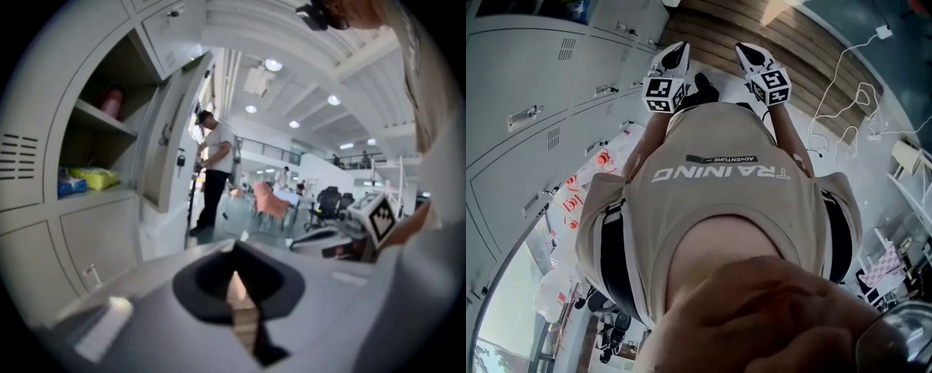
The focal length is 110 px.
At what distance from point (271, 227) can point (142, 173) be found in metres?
2.310

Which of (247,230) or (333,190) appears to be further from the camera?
(333,190)

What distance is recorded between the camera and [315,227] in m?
2.220

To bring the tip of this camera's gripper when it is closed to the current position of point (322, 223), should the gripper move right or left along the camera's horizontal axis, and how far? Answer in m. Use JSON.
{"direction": "right", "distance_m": 2.128}

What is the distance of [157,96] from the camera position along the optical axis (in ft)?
0.932

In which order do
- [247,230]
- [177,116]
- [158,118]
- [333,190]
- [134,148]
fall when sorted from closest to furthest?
1. [177,116]
2. [158,118]
3. [134,148]
4. [247,230]
5. [333,190]

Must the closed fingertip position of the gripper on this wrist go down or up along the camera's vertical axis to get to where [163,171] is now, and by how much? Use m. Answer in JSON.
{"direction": "up", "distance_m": 0.082}

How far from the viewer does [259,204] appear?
2173 mm

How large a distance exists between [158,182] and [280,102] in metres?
5.949

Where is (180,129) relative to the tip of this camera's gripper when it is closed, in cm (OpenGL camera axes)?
(-11.1, 16.5, -7.4)

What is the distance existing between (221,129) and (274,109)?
527.9 centimetres

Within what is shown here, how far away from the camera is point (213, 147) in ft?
4.354

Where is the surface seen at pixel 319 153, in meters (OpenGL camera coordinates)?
(5.248, 2.086, -5.625)

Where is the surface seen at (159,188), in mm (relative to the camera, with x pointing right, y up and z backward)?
(-149, -3, -193)

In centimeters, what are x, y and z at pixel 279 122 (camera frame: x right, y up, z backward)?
(253.0, 363.8, -541.5)

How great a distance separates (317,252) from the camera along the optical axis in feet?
0.447

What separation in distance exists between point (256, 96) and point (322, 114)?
10.325ft

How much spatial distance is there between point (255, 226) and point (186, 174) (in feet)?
5.729

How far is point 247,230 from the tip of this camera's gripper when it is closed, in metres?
1.866

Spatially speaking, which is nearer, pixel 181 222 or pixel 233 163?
pixel 181 222

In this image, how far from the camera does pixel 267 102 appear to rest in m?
4.423

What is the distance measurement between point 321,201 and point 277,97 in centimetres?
456.3

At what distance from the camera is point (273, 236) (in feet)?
5.707

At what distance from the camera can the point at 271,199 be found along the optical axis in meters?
2.034

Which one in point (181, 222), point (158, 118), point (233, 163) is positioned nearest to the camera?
point (158, 118)

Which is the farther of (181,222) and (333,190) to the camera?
(333,190)

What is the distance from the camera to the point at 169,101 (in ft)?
0.719
